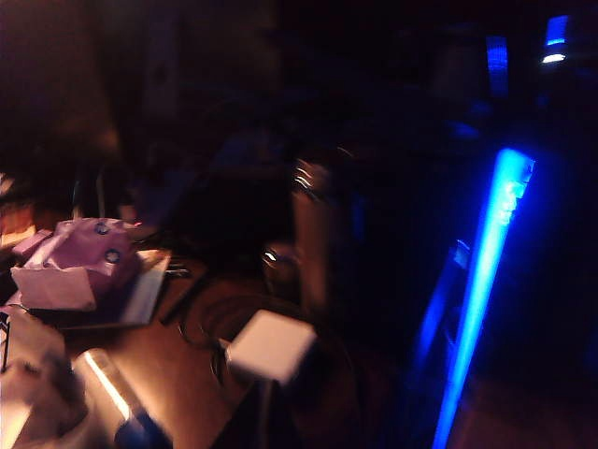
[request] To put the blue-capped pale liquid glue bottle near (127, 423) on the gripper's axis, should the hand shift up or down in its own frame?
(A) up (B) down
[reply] B
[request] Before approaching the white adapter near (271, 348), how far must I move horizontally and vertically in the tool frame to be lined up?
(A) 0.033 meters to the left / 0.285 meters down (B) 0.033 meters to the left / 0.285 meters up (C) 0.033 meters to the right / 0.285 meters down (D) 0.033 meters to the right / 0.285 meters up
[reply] A
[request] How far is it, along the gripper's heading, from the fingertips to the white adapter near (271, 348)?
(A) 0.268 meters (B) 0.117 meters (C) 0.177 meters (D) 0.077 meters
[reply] A
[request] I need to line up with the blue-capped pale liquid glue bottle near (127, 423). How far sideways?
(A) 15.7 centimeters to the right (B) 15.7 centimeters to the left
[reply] B
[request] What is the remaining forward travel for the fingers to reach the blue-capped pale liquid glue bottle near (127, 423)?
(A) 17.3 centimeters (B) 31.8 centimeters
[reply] A
